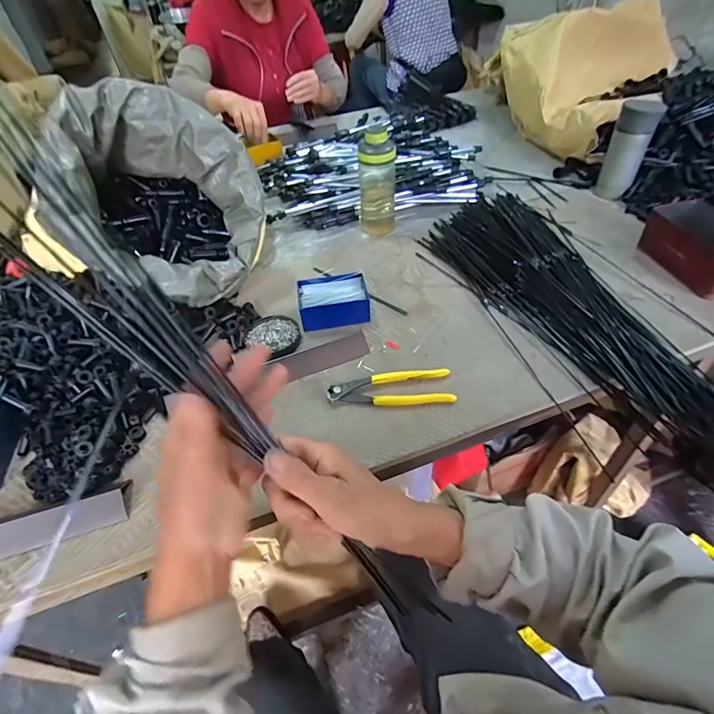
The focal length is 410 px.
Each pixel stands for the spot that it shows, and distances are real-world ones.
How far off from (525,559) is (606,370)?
0.332 meters

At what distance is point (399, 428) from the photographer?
20.39 inches

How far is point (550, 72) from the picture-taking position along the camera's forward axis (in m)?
1.238

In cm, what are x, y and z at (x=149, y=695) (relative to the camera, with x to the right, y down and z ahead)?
(-11.1, 18.1, 22.1)

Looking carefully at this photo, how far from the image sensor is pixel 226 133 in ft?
2.198

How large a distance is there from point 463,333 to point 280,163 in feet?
1.992

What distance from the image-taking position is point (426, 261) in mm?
791

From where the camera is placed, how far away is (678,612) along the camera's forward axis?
0.859ft

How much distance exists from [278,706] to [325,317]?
19.82 inches

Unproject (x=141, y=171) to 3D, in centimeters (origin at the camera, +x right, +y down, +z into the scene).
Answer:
(-38.9, -33.5, 74.8)

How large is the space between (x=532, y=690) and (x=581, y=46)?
1510 millimetres

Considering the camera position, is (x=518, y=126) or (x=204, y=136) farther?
(x=518, y=126)

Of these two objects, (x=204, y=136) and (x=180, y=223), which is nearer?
(x=204, y=136)

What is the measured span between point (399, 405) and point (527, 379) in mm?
177

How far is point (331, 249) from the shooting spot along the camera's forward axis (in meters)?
0.846

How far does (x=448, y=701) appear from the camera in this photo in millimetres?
491

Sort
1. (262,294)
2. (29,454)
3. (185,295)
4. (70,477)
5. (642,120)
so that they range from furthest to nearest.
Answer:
1. (642,120)
2. (262,294)
3. (185,295)
4. (29,454)
5. (70,477)

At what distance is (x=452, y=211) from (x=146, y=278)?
608mm

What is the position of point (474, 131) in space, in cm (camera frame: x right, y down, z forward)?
(37.9, -73.0, 134.2)

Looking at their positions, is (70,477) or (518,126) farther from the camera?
(518,126)

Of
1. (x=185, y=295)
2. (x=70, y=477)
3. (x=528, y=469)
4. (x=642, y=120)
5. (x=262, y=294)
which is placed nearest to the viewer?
(x=70, y=477)

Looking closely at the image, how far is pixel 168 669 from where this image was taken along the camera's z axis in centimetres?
22.8

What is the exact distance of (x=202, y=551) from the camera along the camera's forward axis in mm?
250
